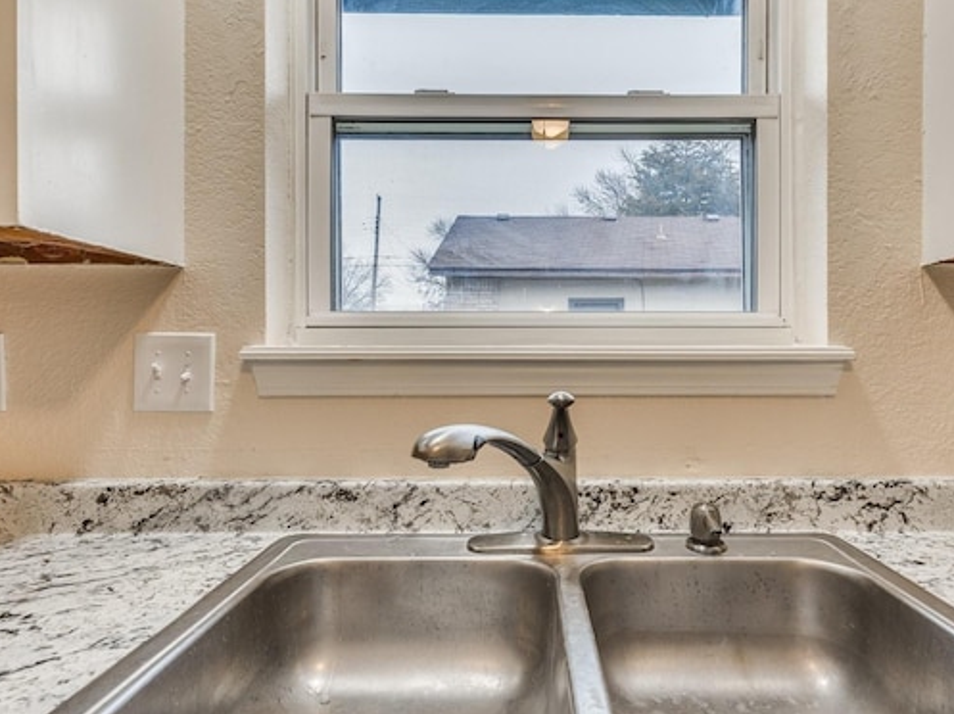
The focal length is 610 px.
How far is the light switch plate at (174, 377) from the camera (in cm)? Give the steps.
Endpoints: (133, 371), (215, 371)
Actual size ≈ 12.6 cm
Apparent size = 215 − 133 = 82 px
Depth = focal length × actual size / apparent size = 610 × 12.6 / 82 = 93.7 cm
